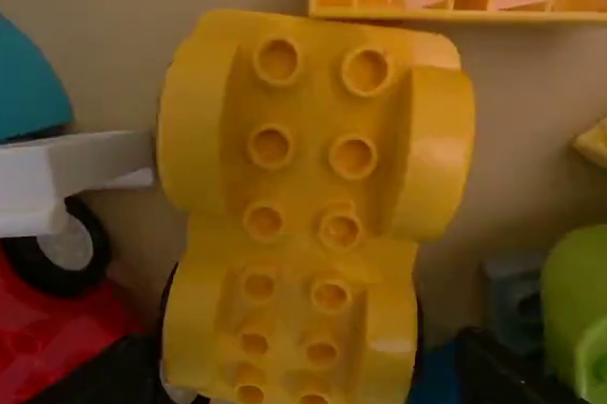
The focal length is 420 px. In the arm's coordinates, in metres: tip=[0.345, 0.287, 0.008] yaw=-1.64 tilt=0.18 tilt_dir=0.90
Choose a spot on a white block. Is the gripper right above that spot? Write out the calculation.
White block: pixel (5, 193)
Spot straight below the gripper: (303, 350)
Gap right in the image: about -0.053 m
Gap up in the image: about 0.041 m
Image right, in the arm's axes = (cos(yaw), sin(yaw)) = (cos(-1.64), sin(-1.64)) = (-0.069, -0.998)
Image up, in the arm's axes = (-sin(yaw), cos(yaw)) = (0.998, -0.069)
Move = gap right * image right + gap up * image up = -0.053 * (-0.069, -0.998) + 0.041 * (0.998, -0.069) = (0.045, 0.050) m
Goal = tip + move = (0.345, 0.287) + (0.045, 0.050) = (0.390, 0.337) m
Length of the move = sqrt(0.045^2 + 0.050^2) = 0.067 m
Lined up (within 0.02 m)? 0.067 >= 0.02, so no
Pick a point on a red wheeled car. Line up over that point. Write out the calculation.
Red wheeled car: pixel (16, 316)
Spot straight below the gripper: (303, 350)
Gap right in the image: about -0.072 m
Gap up in the image: about 0.003 m
Image right, in the arm's axes = (cos(yaw), sin(yaw)) = (cos(-1.64), sin(-1.64)) = (-0.069, -0.998)
Image up, in the arm's axes = (-sin(yaw), cos(yaw)) = (0.998, -0.069)
Move = gap right * image right + gap up * image up = -0.072 * (-0.069, -0.998) + 0.003 * (0.998, -0.069) = (0.008, 0.072) m
Goal = tip + move = (0.345, 0.287) + (0.008, 0.072) = (0.353, 0.359) m
Length of the move = sqrt(0.008^2 + 0.072^2) = 0.072 m
Lined up already (within 0.02 m)? 0.072 >= 0.02, so no
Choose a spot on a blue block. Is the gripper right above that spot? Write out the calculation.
Blue block: pixel (423, 401)
Spot straight below the gripper: (303, 350)
Gap right in the image: about 0.031 m
Gap up in the image: about -0.025 m
Image right, in the arm's axes = (cos(yaw), sin(yaw)) = (cos(-1.64), sin(-1.64)) = (-0.069, -0.998)
Image up, in the arm's axes = (-sin(yaw), cos(yaw)) = (0.998, -0.069)
Move = gap right * image right + gap up * image up = 0.031 * (-0.069, -0.998) + (-0.025) * (0.998, -0.069) = (-0.027, -0.029) m
Goal = tip + move = (0.345, 0.287) + (-0.027, -0.029) = (0.318, 0.258) m
Length of the move = sqrt((-0.027)^2 + (-0.029)^2) = 0.040 m
Lined up (within 0.02 m)? 0.040 >= 0.02, so no
